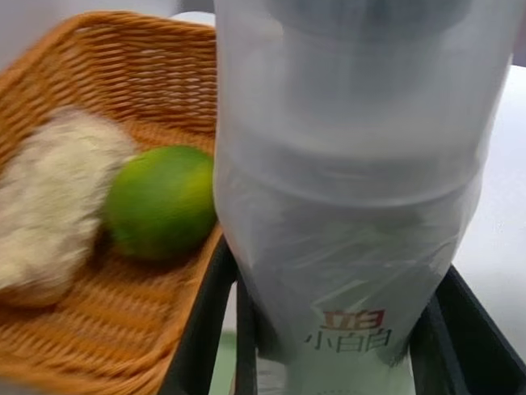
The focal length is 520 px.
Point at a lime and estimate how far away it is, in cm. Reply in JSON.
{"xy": [162, 200], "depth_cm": 30.2}
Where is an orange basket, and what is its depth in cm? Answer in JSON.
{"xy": [10, 318], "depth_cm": 31.1}
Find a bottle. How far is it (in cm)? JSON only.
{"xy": [350, 205], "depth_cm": 9.7}
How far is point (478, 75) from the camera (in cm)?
9.0
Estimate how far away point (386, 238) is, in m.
0.10
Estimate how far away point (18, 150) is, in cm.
33.0
